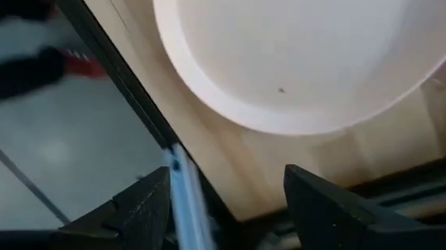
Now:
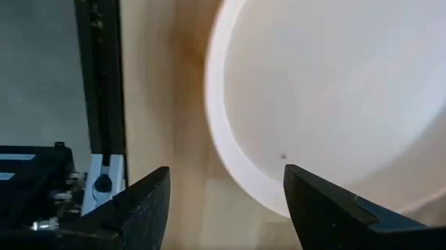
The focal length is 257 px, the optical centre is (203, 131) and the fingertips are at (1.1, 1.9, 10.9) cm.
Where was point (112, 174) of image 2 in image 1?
[178, 157]
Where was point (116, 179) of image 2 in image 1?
[181, 160]
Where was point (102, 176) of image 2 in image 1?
[174, 161]
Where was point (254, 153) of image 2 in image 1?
[258, 100]
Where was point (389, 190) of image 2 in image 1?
[402, 69]
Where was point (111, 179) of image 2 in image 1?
[178, 161]
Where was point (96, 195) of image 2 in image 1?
[176, 175]
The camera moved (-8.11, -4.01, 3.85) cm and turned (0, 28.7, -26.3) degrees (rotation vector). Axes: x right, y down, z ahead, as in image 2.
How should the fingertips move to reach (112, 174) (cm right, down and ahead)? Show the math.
In image 1: (178, 157)
Lens distortion: small
Without the rotation = (178, 157) rotated by (0, -28.7, 26.3) degrees = (21, 112)
Disparity in x = 21 - 112 = -91 px
Pixels from centre = 21 - 203 = -182 px
Depth = (focal length × move right - pixels from centre × move ahead) / disparity = (257 × (-8.11) - (-182) × 3.85) / (-91) = (-2084.27 - (-700.7)) / (-91) = -1383.57 / (-91) = 15.2 cm
Right of the camera = (x - centre x) × depth / focal length = (112 - 203) × 15.2 / 257 = -5.4 cm
Down from the camera = (y - centre y) × depth / focal length = (174 - 131) × 15.2 / 257 = 2.5 cm
From the fingertips = (right, down, depth) - fingertips = (-5.4, 2.5, 15.2) - (1.1, 1.9, 10.9) = (-6.5, 0.6, 4.3) cm
Between the fingers? no
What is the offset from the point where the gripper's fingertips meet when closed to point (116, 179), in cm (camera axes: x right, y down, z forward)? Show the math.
In image 1: (181, 160)
Lens distortion: small
Without the rotation = (181, 160) rotated by (0, -28.7, 26.3) degrees = (23, 117)
Disparity in x = 23 - 116 = -93 px
Pixels from centre = 23 - 203 = -180 px
Depth = (focal length × move right - pixels from centre × move ahead) / disparity = (257 × (-8.11) - (-180) × 3.85) / (-93) = (-2084.27 - (-693)) / (-93) = -1391.27 / (-93) = 15.0 cm
Right of the camera = (x - centre x) × depth / focal length = (116 - 203) × 15.0 / 257 = -5.1 cm
Down from the camera = (y - centre y) × depth / focal length = (179 - 131) × 15.0 / 257 = 2.8 cm
From the fingertips = (right, down, depth) - fingertips = (-5.1, 2.8, 15.0) - (1.1, 1.9, 10.9) = (-6.2, 0.9, 4.1) cm
Between the fingers? no
